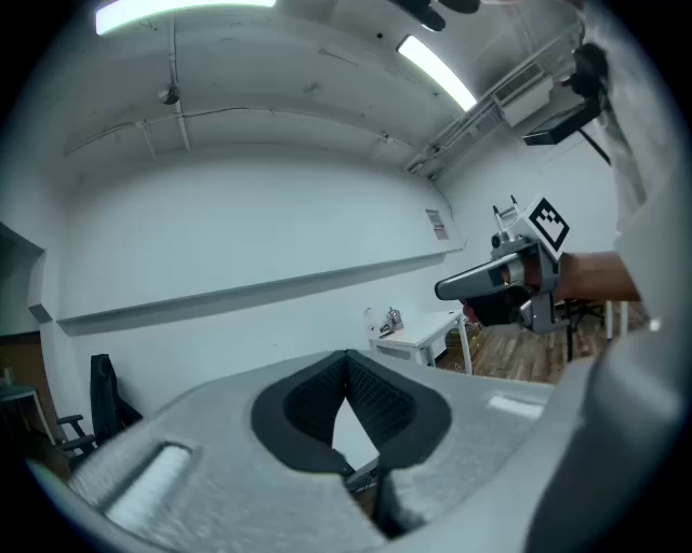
In this image, the depth of pixel <451, 180> is roughly 2.79 metres.
Measured from the camera, pixel <470, 334> is 2.01 metres away.
Pixel <406, 142> appears at a camera distance of 1.94 metres.
Pixel <390, 250> has a depth from the camera of 1.79 metres.
The distance from pixel <226, 267> to pixel <416, 133> is 2.88 metres.
Pixel <226, 267> is at a depth of 1.02 metres.
